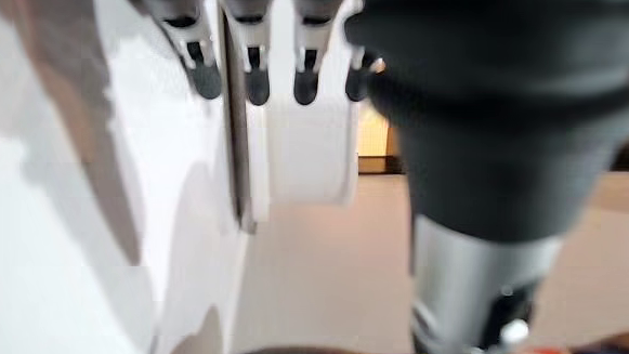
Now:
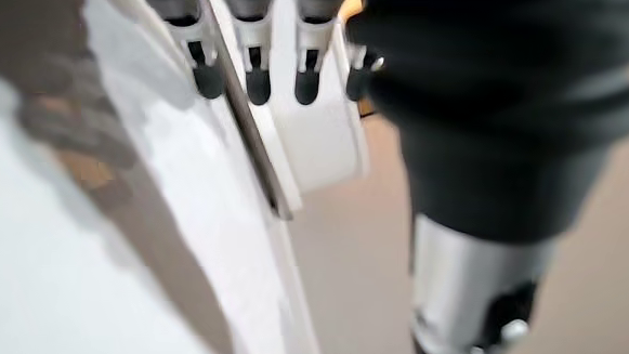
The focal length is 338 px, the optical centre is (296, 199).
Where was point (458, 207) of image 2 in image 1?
on the gripper
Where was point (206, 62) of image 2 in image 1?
on the gripper
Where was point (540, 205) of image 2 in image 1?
on the gripper
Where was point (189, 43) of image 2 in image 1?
on the gripper
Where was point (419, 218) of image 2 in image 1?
on the gripper
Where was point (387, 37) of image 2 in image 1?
on the gripper
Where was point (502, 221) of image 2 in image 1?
on the gripper
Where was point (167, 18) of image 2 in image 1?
on the gripper
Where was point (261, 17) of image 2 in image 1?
on the gripper
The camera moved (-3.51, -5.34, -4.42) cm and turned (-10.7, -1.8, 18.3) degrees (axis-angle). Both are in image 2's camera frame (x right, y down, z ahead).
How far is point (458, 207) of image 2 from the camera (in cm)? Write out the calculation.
Same point in image 1: it moves with the camera, so can't triangulate
Depth ≈ 6.2 cm
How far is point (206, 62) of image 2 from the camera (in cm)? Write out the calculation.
Same point in image 1: it moves with the camera, so can't triangulate
Depth ≈ 14.0 cm
